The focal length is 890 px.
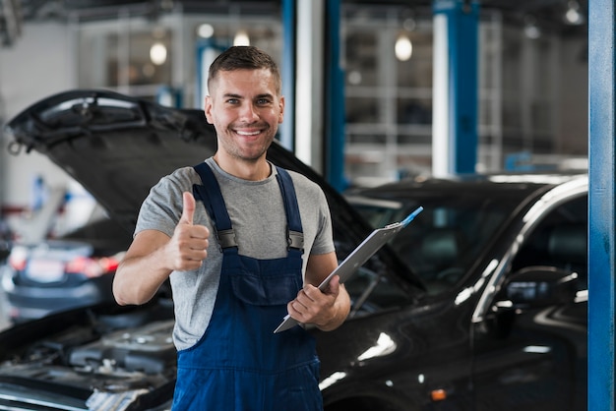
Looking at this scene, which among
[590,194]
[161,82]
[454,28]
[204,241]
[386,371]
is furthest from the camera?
[161,82]

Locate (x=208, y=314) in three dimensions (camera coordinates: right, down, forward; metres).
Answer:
(-0.22, 0.24, 1.93)

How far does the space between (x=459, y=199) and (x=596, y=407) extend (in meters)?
1.70

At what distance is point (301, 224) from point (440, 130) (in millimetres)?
5577

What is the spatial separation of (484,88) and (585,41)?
13.2 feet

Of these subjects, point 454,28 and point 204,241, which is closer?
point 204,241

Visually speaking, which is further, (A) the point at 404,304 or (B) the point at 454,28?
(B) the point at 454,28

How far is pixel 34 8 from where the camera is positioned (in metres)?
19.5

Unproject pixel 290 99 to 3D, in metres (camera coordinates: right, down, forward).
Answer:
(-0.10, -0.64, 5.36)

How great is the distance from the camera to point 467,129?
24.1ft

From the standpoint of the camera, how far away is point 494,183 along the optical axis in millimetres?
3754

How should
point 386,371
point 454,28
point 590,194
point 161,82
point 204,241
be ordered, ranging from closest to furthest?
point 204,241, point 590,194, point 386,371, point 454,28, point 161,82

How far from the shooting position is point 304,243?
203 centimetres

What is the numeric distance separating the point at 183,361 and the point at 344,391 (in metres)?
0.89

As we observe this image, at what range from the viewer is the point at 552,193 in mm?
3471

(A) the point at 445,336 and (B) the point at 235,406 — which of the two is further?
(A) the point at 445,336

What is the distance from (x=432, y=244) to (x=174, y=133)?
1338 mm

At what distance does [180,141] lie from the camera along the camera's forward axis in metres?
2.77

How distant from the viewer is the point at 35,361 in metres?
3.47

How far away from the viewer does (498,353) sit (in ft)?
10.0

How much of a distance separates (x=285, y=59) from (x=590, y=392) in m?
3.59

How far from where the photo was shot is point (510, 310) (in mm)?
3084

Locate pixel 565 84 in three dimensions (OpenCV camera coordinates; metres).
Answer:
(6.49, -3.07, 22.42)
